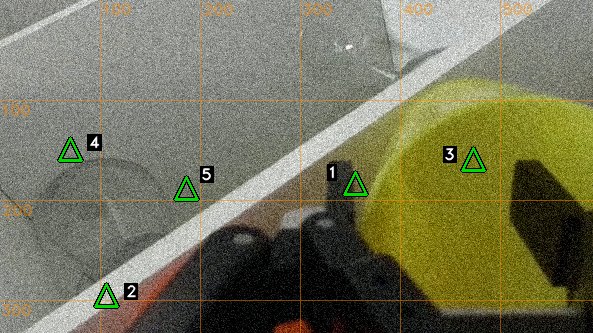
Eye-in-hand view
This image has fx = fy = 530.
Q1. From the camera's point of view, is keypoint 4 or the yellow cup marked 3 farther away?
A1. Keypoint 4.

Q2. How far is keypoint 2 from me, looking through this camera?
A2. 17.2 centimetres.

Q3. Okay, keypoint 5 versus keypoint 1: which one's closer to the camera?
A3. Keypoint 1.

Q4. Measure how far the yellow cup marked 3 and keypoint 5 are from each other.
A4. 32.7 centimetres.

